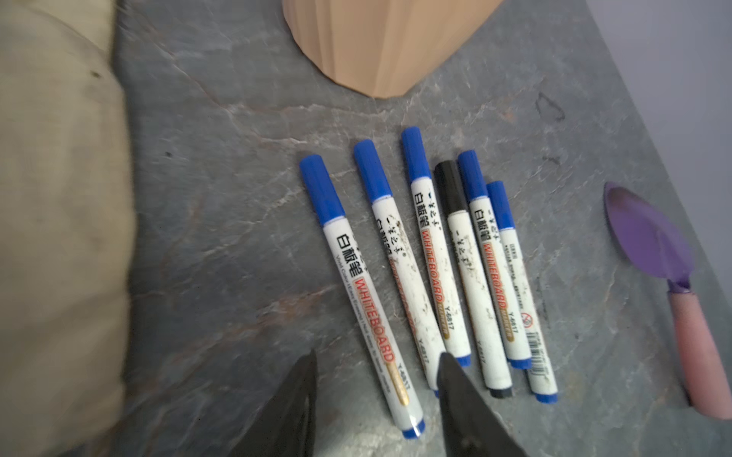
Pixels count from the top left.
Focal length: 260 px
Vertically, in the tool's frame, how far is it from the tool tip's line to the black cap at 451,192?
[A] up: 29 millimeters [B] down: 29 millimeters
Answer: A
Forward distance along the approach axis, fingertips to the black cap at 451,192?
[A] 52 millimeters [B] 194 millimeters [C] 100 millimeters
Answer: C
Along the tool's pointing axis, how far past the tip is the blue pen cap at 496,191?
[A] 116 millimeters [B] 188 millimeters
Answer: A
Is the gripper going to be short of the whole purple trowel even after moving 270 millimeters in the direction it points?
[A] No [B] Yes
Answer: A
